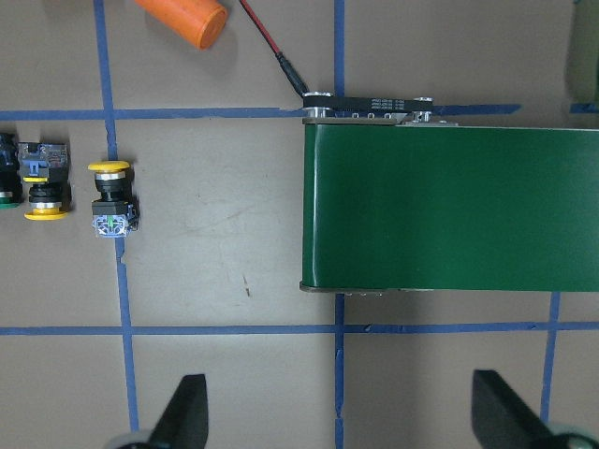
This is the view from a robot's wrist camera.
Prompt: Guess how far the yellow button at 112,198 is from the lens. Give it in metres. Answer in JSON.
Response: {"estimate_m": 0.439}

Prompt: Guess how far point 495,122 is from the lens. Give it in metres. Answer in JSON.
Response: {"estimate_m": 0.449}

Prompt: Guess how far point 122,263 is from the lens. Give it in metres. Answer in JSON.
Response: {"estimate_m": 0.478}

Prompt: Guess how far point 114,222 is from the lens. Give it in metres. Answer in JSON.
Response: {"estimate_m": 0.441}

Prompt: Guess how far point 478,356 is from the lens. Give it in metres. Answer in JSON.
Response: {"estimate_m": 0.494}

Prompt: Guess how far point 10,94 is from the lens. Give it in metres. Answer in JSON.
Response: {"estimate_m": 0.447}

